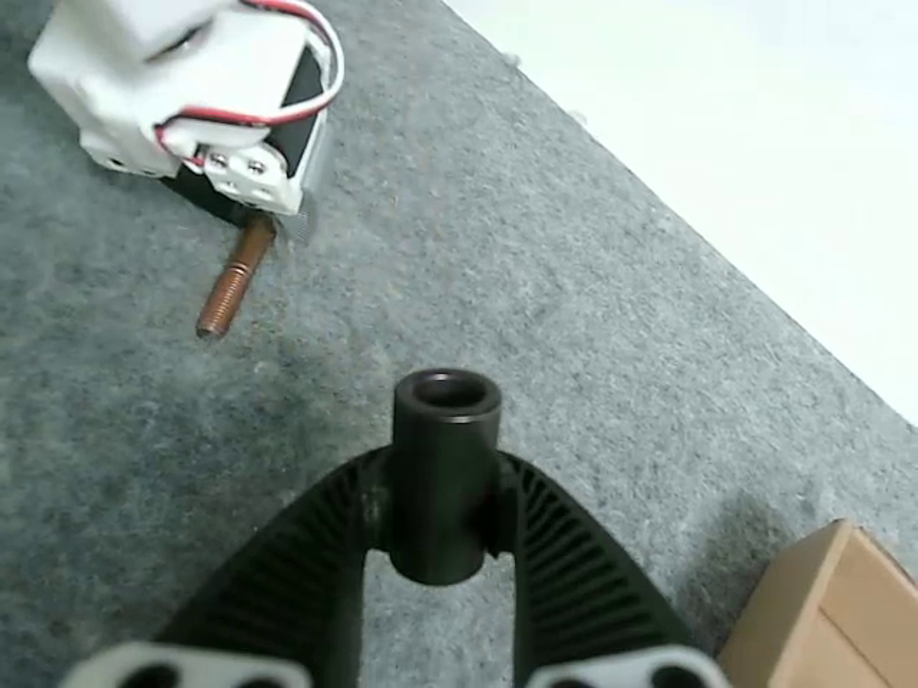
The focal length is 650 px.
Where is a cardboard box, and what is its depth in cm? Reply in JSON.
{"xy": [834, 609], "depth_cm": 26.9}
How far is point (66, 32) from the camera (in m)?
0.156
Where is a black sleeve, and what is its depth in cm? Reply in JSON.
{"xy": [443, 470], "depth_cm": 11.4}
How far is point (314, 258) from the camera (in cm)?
25.9
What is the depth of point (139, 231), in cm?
22.7
